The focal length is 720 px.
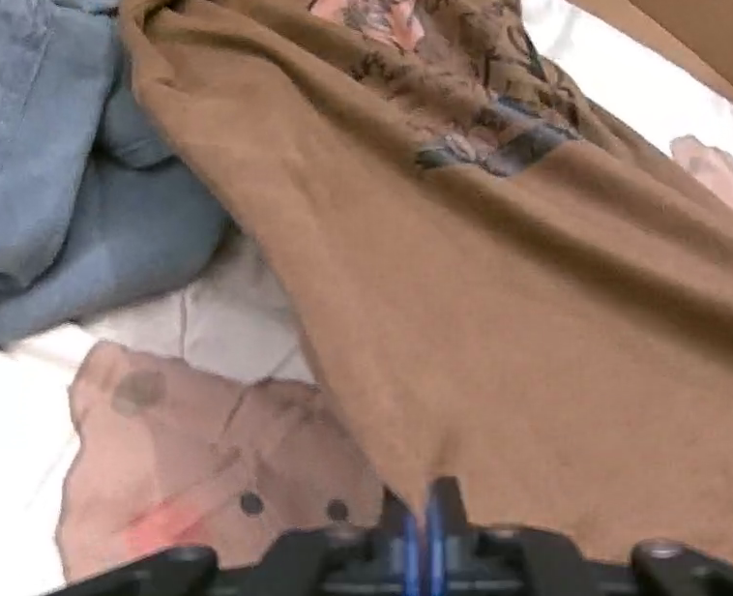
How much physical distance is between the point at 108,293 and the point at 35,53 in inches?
5.31

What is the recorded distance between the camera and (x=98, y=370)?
0.333 meters

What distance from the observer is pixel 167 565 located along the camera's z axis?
0.291ft

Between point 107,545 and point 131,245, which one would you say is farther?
point 131,245

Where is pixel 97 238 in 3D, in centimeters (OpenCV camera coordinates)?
(-13.6, -3.1, 34.7)

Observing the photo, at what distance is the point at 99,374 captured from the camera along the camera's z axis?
332 millimetres

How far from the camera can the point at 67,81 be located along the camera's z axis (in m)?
0.352

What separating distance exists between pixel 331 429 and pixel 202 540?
0.084 meters

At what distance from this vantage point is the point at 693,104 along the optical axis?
24.23 inches

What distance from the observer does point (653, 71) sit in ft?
2.037

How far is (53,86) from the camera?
0.346 m

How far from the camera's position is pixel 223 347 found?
359 mm

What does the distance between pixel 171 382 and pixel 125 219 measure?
0.291 ft

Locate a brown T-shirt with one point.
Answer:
[518,268]

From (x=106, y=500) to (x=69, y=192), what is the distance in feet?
0.481

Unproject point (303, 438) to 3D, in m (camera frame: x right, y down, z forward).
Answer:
(-0.031, 0.067, 0.342)
